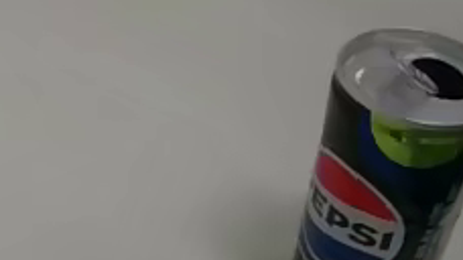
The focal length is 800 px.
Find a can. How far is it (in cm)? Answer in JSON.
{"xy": [392, 183], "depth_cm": 24.6}
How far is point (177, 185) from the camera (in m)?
0.352
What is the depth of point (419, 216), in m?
0.254
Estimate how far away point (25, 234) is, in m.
0.325
